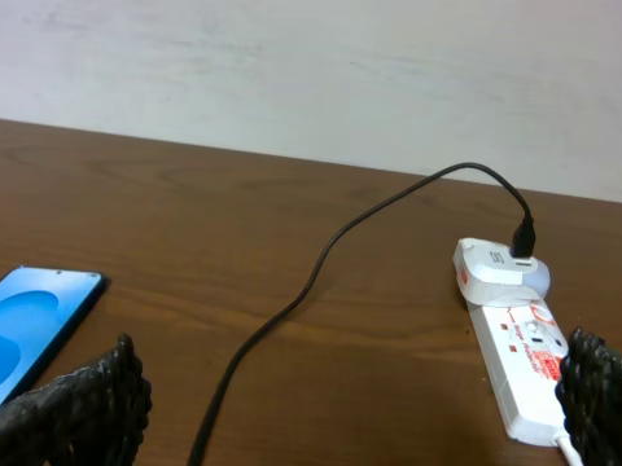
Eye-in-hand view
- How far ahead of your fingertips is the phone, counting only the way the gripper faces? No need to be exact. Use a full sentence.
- The axial distance from the jaws to the phone is 6 in.
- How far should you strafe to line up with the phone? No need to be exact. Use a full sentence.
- Seen from the wrist camera, the phone is offset from the fingertips by 9 in left.
